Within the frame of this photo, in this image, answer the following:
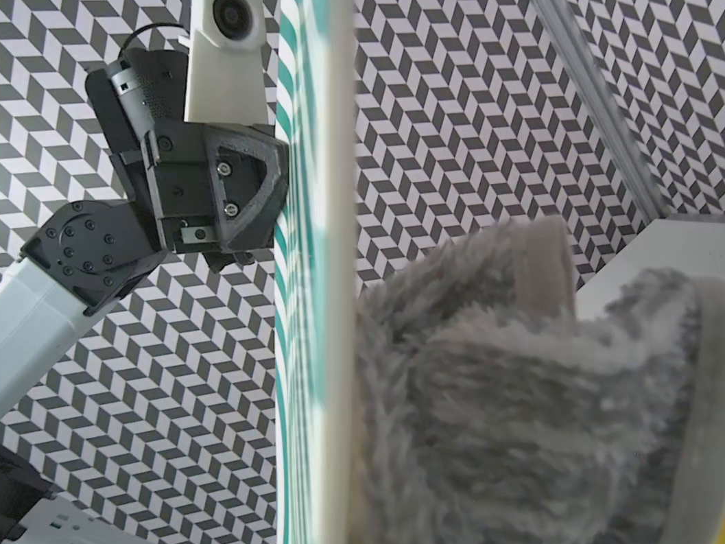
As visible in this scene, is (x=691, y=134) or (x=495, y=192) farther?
(x=495, y=192)

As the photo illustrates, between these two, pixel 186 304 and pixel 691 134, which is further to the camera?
pixel 186 304

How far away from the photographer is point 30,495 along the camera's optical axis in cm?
38.3

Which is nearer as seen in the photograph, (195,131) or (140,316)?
(195,131)

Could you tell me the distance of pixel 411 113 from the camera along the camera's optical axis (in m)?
0.688

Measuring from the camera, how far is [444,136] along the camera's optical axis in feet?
2.293

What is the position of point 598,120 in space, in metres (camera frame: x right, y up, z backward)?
(0.364, 0.214, -0.696)

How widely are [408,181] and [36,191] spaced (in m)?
0.484

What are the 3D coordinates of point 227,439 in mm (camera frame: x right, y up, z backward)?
(-213, -253, -745)

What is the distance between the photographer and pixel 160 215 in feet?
0.907

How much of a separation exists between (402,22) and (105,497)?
0.804m

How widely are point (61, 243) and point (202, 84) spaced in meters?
0.146

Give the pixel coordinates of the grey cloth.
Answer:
(507, 455)

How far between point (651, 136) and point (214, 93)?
0.601 metres

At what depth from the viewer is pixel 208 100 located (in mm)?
278

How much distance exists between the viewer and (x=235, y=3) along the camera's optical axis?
0.921ft

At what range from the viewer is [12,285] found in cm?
33.2

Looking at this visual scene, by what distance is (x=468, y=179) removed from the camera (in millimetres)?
714
